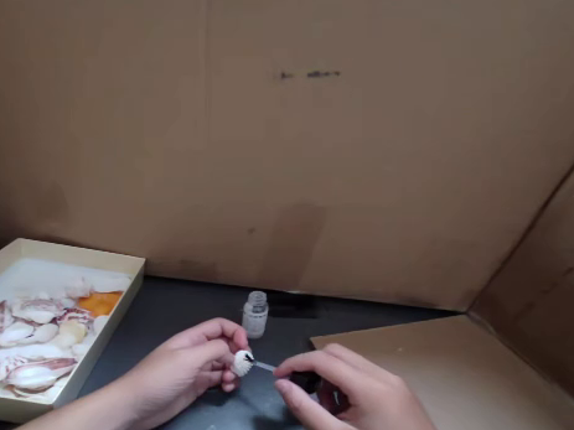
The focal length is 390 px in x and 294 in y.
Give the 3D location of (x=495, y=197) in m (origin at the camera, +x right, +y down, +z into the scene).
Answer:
(0.173, -0.014, 0.384)

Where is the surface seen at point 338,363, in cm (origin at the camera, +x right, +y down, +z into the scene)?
(3.4, 13.4, 25.6)

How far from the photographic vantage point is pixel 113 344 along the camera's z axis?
0.352m

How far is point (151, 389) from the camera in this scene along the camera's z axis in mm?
234

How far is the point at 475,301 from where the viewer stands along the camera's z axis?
454 mm

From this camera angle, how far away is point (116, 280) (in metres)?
0.441

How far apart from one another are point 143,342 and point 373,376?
0.231 m

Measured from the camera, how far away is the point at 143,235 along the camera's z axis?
0.418 m

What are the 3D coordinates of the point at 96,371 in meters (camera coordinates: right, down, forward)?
(-0.177, 0.194, 0.313)

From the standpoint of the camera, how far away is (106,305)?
1.245 ft

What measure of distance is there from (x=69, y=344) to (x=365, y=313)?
1.126 feet

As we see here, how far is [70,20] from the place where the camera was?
1.154ft

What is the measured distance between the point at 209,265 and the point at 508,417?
32.2cm

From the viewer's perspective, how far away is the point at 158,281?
1.551 ft

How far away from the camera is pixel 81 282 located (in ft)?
1.364
